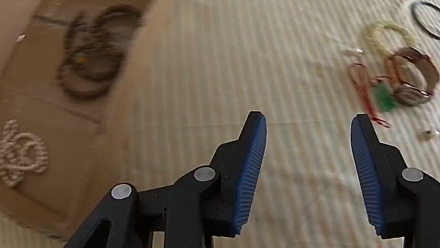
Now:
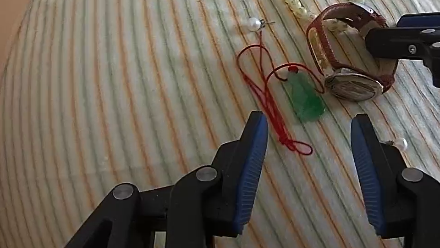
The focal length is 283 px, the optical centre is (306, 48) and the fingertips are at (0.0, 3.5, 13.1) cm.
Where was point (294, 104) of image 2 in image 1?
[379, 100]
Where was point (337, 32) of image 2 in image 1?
[401, 64]
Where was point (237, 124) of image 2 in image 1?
[348, 107]
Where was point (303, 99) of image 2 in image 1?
[384, 98]
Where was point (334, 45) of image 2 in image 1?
[400, 70]
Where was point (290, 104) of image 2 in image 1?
[377, 100]
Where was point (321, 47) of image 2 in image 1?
[393, 71]
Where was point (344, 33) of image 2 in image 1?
[406, 65]
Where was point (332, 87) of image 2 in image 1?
[397, 95]
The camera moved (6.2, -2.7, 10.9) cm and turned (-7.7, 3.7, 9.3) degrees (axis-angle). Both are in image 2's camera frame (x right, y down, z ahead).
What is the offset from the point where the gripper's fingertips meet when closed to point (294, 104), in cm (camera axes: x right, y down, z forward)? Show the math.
Same point in image 1: (379, 100)
Lens distortion: small
With the camera's turn undone = (379, 100) rotated by (7.7, -3.7, -9.3) degrees = (363, 50)
Parallax in x = 363 − 294 = 69 px
Pixels from centre = 363 − 306 = 57 px
Depth = (focal length × move right − pixels from centre × move ahead) / parallax = (283 × 6.2 − 57 × 10.9) / 69 = (1754.6 − 621.3) / 69 = 1133.3 / 69 = 16.4 cm
Right of the camera = (x − centre x) × depth / focal length = (294 − 306) × 16.4 / 283 = -0.7 cm
Down from the camera = (y − centre y) × depth / focal length = (104 − 48) × 16.4 / 283 = 3.2 cm
From the fingertips = (right, down, depth) − fingertips = (-0.7, 3.2, 16.4) − (0.0, 3.5, 13.1) = (-0.7, -0.3, 3.3) cm
Is that point where the fingertips would close? no
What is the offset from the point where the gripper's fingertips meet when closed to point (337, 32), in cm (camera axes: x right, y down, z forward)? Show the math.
Same point in image 1: (401, 64)
Lens distortion: too large to triangulate
Depth by eye ≈ 18.9 cm
Right of the camera = (x − centre x) × depth / focal length = (337 − 306) × 18.9 / 283 = 2.1 cm
Down from the camera = (y − centre y) × depth / focal length = (32 − 48) × 18.9 / 283 = -1.1 cm
From the fingertips = (right, down, depth) − fingertips = (2.1, -1.1, 18.9) − (0.0, 3.5, 13.1) = (2.1, -4.6, 5.8) cm
Is that point where the fingertips would close? no
